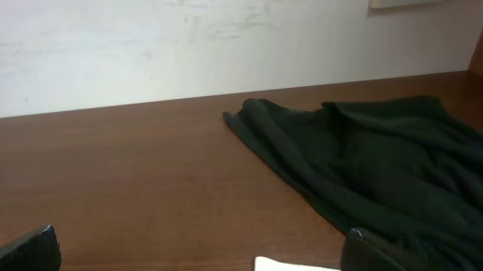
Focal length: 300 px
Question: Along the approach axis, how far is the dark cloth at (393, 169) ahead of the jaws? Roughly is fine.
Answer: Around 19 cm forward.

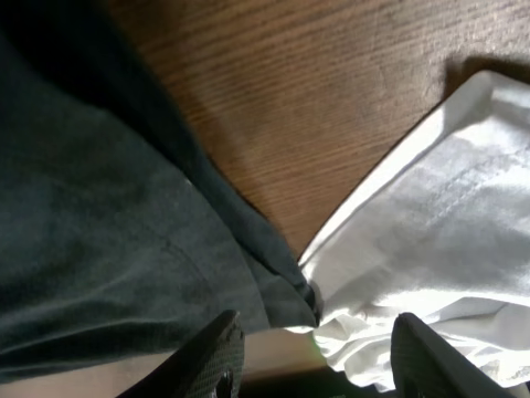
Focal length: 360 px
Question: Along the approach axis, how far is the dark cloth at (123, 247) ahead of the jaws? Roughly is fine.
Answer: Around 4 cm forward.

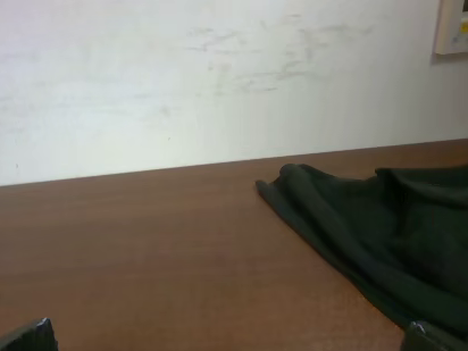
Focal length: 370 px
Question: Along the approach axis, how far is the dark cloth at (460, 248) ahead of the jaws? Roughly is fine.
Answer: Around 19 cm forward.

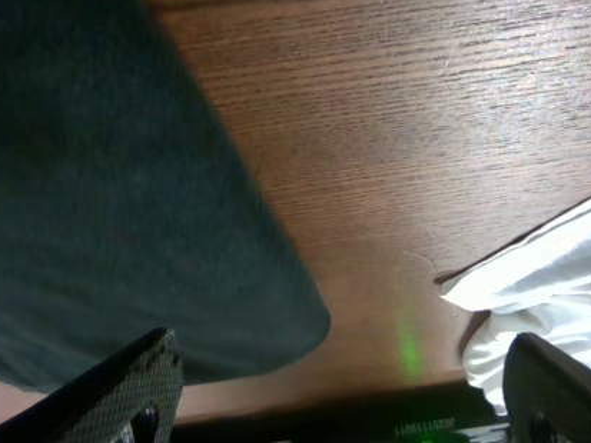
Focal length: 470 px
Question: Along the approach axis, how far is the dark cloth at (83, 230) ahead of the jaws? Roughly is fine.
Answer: Around 8 cm forward.

